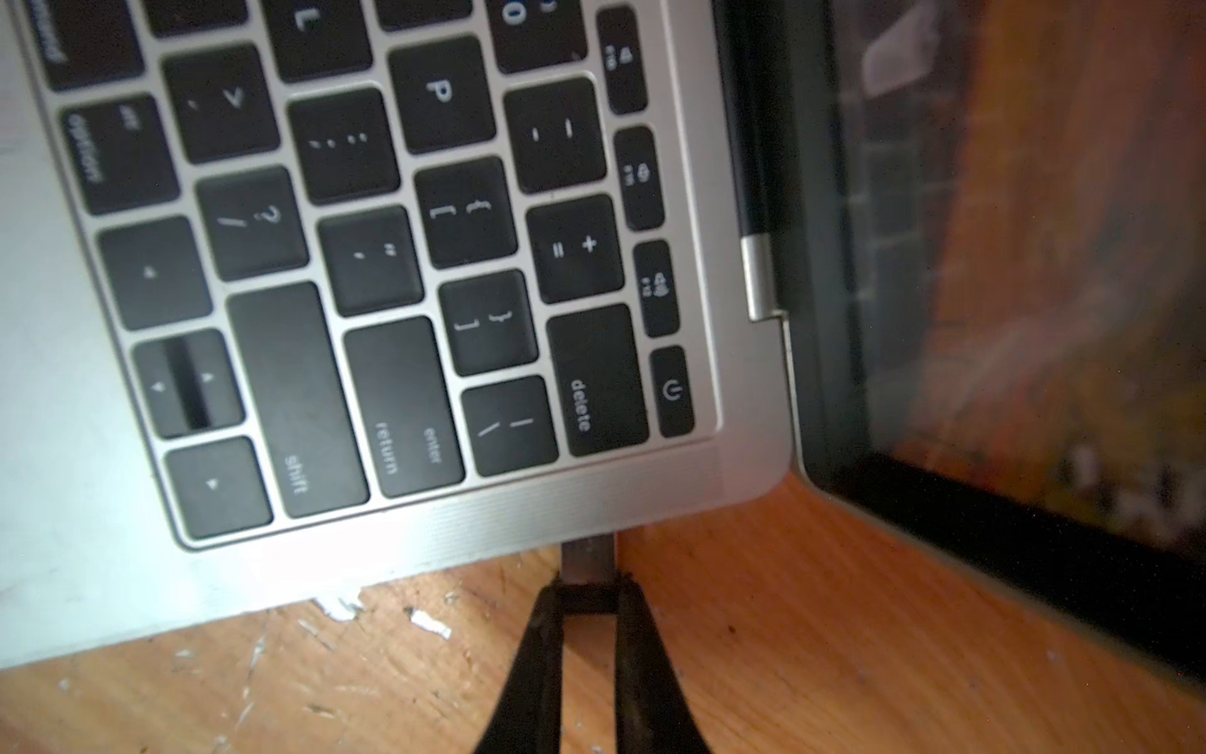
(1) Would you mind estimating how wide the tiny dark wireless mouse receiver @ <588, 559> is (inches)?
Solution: 0.5 inches
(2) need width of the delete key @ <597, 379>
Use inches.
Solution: 0.6 inches
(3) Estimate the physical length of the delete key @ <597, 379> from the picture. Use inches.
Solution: 1.0 inches
